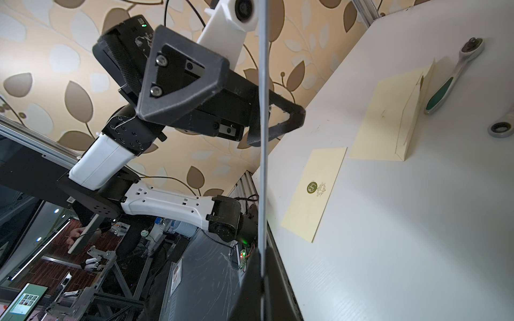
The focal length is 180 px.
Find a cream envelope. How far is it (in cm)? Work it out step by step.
Location: (306, 210)
Endpoints: (296, 234), (329, 148)
Size in the image = √((329 − 296)² + (234 − 148)²) = 92 px
True size ≈ 21.6 cm
Distance = focal length × true size / size in the image = 180 × 21.6 / 92 = 42.3 cm
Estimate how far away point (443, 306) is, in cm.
20.0
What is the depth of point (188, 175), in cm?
74.7
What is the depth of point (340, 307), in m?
0.27
